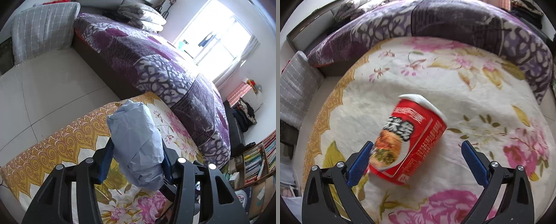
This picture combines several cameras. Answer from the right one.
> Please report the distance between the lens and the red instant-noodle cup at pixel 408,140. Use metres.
It's 0.092 metres away.
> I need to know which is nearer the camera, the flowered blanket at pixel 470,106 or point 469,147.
Point 469,147, it seems.
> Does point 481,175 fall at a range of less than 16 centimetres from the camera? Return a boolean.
True
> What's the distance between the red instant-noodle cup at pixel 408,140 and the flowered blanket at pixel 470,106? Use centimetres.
roughly 9.5 centimetres
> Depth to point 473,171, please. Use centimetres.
Roughly 7.7 centimetres from the viewpoint.
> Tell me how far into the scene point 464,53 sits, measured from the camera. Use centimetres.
Around 19.1 centimetres.
